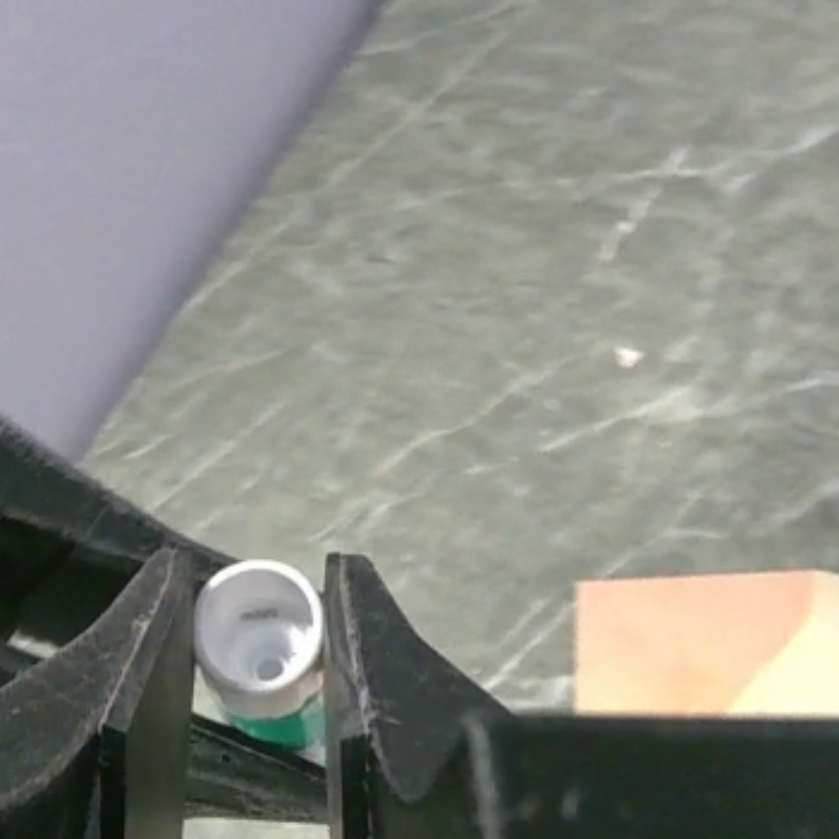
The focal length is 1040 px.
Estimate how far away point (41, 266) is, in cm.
70.4
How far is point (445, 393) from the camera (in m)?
0.63
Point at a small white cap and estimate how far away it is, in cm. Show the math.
Location: (256, 627)
Opposite edges: (258, 560), (258, 718)
Apparent span = 718 - 560 = 158 px
Actual span ≈ 2.2 cm
Distance = focal length × actual span / apparent span = 1040 × 2.2 / 158 = 14.5 cm
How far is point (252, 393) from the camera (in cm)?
70.4
